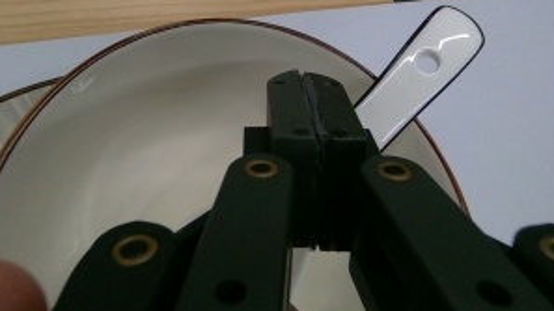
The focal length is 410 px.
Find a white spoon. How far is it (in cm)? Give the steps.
Pixel: (415, 86)
Edge pixels: (398, 55), (438, 94)
Span in pixels = sqrt((438 - 398)^2 + (94 - 55)^2) = 56 px
Real span ≈ 1.3 cm
Distance from the camera = focal length * real span / span in pixels = 410 * 1.3 / 56 = 9.5 cm
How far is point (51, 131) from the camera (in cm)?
8.7
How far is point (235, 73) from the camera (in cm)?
12.0
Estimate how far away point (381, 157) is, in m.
0.078
